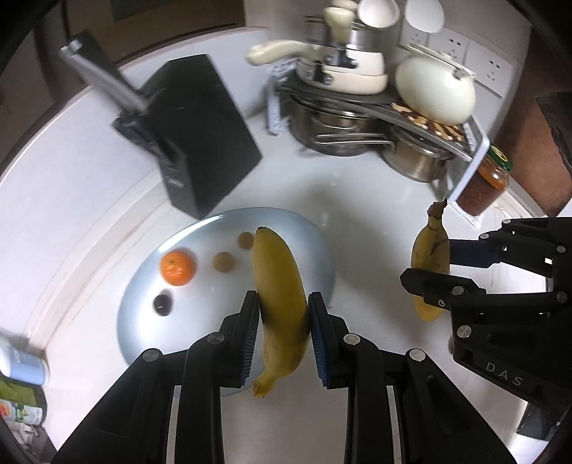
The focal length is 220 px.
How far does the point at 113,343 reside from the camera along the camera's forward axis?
22.5 centimetres

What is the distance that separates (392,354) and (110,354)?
35.1cm

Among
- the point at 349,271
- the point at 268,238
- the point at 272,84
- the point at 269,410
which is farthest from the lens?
the point at 272,84

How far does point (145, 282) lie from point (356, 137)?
40.8 centimetres

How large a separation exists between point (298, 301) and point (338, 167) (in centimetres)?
34.3

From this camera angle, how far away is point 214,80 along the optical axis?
0.659 ft

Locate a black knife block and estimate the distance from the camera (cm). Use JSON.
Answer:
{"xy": [200, 143], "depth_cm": 24.5}

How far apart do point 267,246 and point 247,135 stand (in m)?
0.266

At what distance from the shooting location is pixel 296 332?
0.347ft

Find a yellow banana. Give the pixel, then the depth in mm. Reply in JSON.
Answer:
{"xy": [279, 286], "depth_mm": 112}

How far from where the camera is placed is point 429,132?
0.855ft

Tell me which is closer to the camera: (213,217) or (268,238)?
(268,238)

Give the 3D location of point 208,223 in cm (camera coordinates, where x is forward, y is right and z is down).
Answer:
(30.0, -10.6, -2.6)

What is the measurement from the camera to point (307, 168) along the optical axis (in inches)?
15.38

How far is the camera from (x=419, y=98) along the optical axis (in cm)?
25.2

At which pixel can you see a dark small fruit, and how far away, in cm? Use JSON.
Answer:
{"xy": [163, 303], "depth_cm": 23.7}

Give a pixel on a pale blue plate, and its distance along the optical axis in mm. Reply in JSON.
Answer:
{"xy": [200, 321], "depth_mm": 247}

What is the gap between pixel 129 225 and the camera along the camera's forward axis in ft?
1.037

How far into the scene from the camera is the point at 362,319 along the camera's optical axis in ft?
0.812

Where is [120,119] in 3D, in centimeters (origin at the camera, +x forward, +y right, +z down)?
(16.8, -18.4, -14.0)

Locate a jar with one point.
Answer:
[486,182]

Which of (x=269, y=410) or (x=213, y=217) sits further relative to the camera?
(x=213, y=217)
